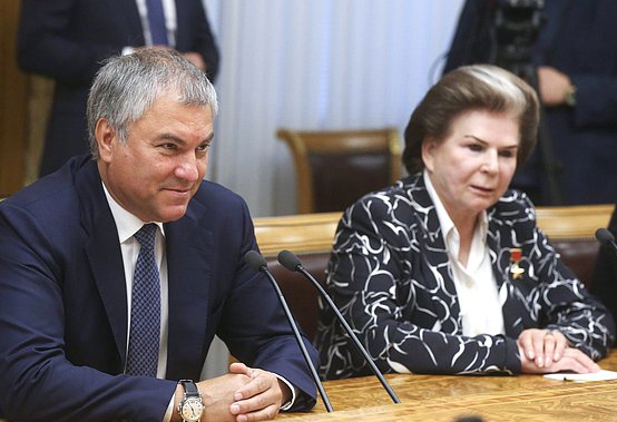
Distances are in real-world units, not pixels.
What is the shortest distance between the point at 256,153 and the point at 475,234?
4.24 metres

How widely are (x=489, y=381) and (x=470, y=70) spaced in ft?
3.60

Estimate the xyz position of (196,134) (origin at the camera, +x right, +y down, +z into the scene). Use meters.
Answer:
(-0.23, -0.16, 4.65)

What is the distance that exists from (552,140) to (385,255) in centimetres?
338

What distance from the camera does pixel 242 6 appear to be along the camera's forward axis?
1013 cm

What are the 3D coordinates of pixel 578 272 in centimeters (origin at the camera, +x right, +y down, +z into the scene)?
(83, 19, 708)

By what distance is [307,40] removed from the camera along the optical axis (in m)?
10.5

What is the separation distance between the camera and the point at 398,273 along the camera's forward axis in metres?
5.84

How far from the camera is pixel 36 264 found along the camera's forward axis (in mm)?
4485

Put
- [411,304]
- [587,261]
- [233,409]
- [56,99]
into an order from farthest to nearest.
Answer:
[56,99] > [587,261] > [411,304] > [233,409]

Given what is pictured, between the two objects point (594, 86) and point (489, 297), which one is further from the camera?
point (594, 86)

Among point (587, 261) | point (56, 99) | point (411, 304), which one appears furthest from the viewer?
point (56, 99)

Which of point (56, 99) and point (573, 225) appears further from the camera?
point (56, 99)

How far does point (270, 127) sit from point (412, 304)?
184 inches

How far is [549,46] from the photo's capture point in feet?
29.4

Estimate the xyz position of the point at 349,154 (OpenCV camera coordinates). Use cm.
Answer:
(18, -25, 996)

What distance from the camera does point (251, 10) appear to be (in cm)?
1016

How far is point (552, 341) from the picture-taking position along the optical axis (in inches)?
224

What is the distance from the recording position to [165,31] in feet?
28.1

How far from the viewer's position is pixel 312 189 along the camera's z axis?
967 cm

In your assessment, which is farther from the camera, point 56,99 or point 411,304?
point 56,99

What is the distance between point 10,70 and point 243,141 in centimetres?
126

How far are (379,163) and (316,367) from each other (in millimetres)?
5099
